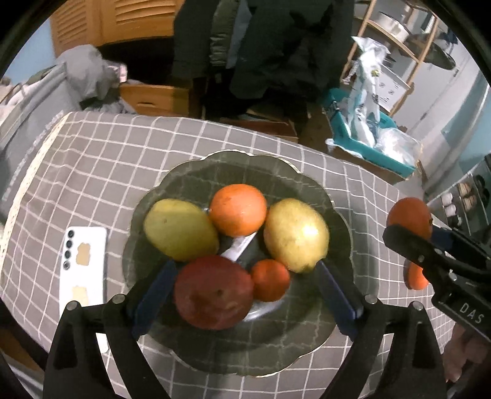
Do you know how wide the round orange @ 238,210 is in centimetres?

6.0

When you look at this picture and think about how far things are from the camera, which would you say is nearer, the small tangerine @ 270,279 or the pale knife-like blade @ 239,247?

small tangerine

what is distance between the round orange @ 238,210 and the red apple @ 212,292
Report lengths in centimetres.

8.1

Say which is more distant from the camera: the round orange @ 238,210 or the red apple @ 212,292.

round orange

